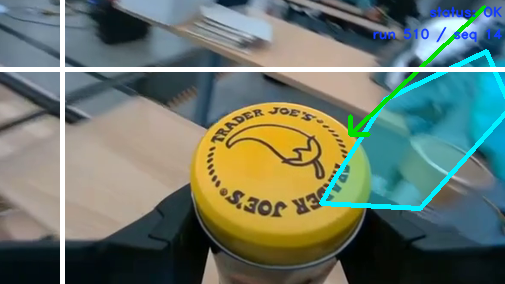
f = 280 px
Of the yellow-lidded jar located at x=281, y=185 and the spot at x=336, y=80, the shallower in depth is the yellow-lidded jar located at x=281, y=185.
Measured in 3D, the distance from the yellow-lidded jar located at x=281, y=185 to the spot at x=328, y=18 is 323 cm.
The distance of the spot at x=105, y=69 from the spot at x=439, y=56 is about 222 cm.
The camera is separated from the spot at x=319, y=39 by 147 cm.
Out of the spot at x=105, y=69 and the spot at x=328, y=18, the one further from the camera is the spot at x=328, y=18.
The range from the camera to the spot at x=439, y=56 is 93 cm.
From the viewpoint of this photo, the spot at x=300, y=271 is 7 cm away.
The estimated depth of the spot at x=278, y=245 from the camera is 7 cm.
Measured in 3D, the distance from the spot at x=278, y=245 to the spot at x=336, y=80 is 107 cm.
